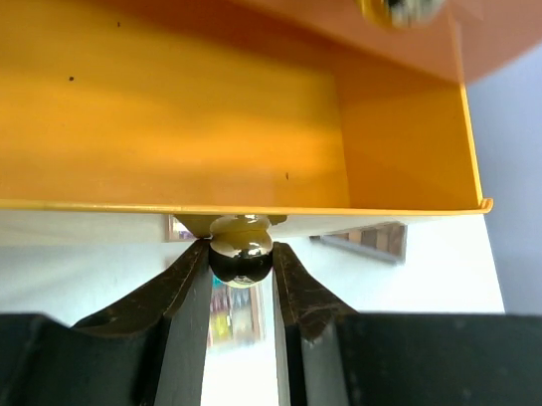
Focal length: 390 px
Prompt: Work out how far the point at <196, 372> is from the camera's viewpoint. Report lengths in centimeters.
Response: 10.6 cm.

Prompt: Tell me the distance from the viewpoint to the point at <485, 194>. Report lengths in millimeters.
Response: 617 mm.

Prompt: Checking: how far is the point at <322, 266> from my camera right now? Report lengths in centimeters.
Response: 35.7 cm.

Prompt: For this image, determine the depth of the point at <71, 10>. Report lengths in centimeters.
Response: 15.2 cm.

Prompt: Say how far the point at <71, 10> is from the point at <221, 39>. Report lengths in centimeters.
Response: 7.0 cm.

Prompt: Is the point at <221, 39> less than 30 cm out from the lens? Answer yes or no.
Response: Yes.

